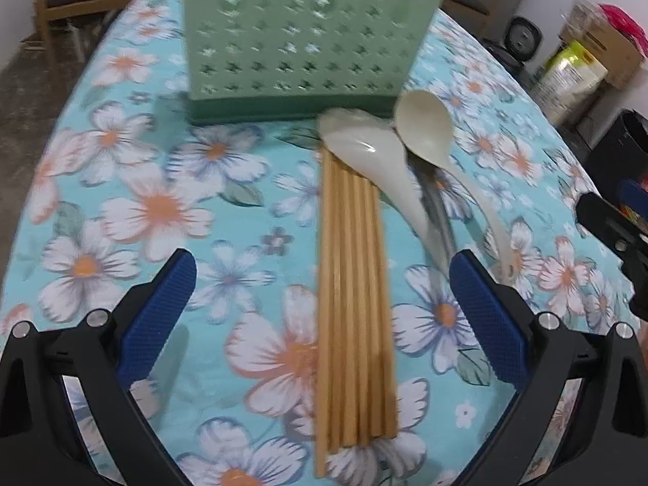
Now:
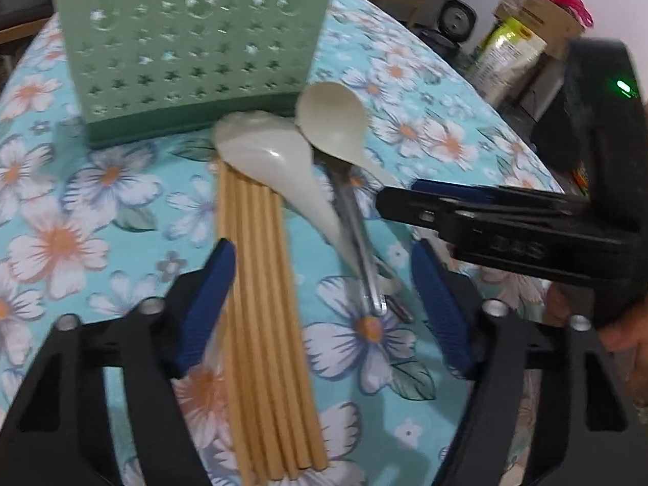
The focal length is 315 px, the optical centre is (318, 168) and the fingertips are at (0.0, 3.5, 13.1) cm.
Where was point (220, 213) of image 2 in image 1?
[324, 197]
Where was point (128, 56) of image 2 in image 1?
[247, 42]
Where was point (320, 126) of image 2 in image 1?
[413, 130]
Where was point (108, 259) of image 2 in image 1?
[212, 228]
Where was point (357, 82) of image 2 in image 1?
[442, 94]
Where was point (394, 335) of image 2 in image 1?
[463, 323]
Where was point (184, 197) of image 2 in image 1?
[291, 179]
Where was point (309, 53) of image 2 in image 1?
[409, 62]
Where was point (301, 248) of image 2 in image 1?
[393, 237]
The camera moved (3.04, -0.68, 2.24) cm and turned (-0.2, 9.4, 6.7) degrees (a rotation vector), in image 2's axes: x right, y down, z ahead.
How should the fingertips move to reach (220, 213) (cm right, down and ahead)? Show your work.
In image 1: (324, 197)
Lens distortion: too large to triangulate
Depth by eye ~ 17.4 cm
Right of the camera ~ -5.7 cm
Down from the camera ~ 2.6 cm
Offset = (right, down, depth) - fingertips = (-5.7, 2.6, 17.4) - (0.0, 3.5, 13.1) = (-5.7, -0.9, 4.3) cm
Would closing now pinch that exact spot? no
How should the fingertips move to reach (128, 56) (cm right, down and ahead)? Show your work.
In image 1: (247, 42)
Lens distortion: too large to triangulate
Depth by eye ~ 16.0 cm
Right of the camera ~ -11.8 cm
Down from the camera ~ -7.0 cm
Offset = (right, down, depth) - fingertips = (-11.8, -7.0, 16.0) - (0.0, 3.5, 13.1) = (-11.8, -10.5, 2.9) cm
Would closing now pinch that exact spot? no
